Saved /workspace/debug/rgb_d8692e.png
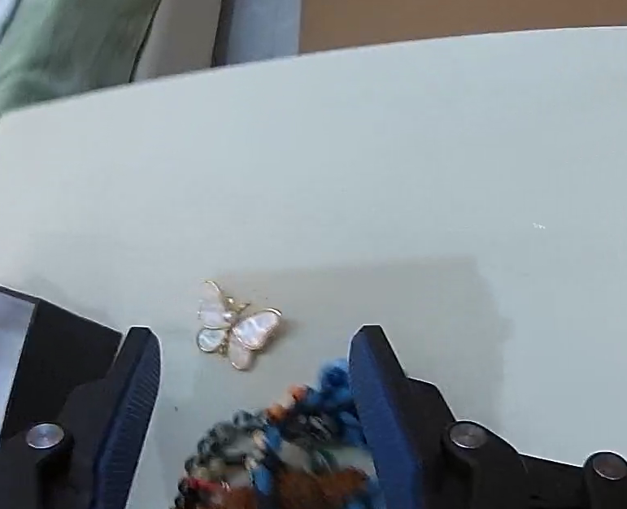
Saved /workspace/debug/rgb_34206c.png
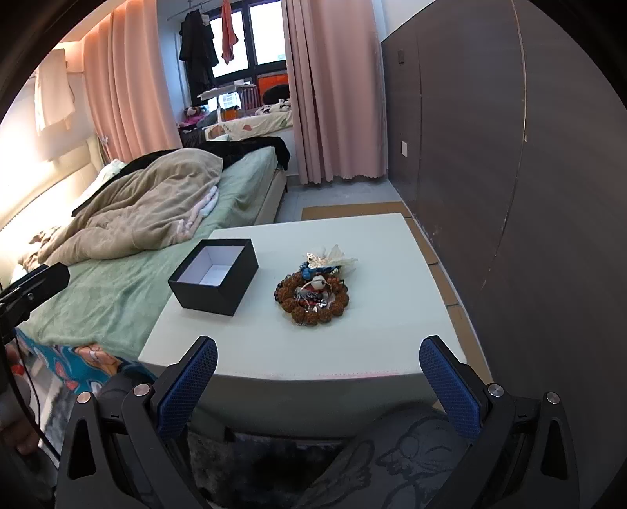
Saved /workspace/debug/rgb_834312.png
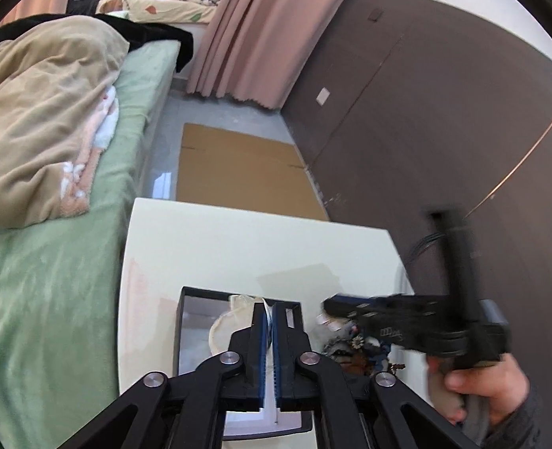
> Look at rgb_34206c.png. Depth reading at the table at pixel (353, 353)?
264 mm.
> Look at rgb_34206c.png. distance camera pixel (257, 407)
323 mm.
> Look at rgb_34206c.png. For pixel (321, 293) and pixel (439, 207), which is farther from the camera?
Pixel (439, 207).
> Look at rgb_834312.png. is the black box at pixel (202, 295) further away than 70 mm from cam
Yes.
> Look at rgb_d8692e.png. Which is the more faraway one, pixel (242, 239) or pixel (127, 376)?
Pixel (242, 239).
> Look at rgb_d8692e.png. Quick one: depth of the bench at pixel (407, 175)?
214 mm.
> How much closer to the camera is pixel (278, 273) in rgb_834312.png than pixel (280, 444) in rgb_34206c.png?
224 mm.
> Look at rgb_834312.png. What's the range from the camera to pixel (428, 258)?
669 mm.
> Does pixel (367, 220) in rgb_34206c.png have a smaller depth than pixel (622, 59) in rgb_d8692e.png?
No.
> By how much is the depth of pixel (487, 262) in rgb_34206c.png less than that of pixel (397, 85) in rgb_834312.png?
160 mm.
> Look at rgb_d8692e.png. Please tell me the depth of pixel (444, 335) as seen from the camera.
187 mm.
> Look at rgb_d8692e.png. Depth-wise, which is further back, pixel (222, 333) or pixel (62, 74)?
Pixel (62, 74).
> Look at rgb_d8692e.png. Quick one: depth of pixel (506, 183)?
200 mm.
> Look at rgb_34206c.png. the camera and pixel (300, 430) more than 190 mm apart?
Yes.
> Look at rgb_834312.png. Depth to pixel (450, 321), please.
135 mm.
